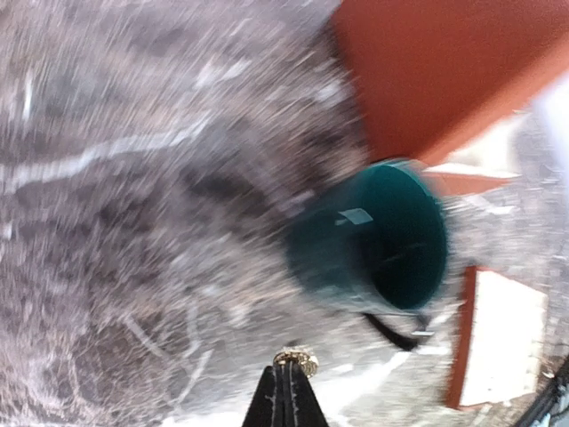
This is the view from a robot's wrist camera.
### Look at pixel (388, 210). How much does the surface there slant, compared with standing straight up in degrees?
0

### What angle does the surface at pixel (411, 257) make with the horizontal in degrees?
87

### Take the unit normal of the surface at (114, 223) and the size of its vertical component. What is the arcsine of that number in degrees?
90

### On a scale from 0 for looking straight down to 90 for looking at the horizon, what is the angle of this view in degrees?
27

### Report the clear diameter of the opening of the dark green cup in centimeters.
7.7

